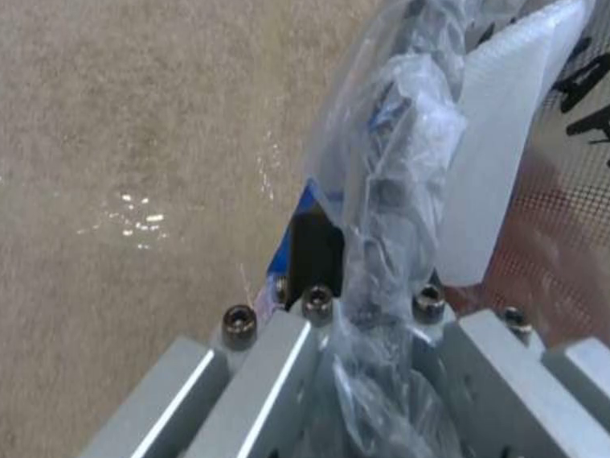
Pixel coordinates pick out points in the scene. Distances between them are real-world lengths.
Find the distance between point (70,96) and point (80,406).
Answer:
24.9 cm
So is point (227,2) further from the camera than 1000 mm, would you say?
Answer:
no
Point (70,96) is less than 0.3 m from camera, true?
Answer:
no
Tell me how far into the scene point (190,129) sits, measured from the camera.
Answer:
45.1 cm
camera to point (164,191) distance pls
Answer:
42.2 cm
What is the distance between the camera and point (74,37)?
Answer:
45.4 cm
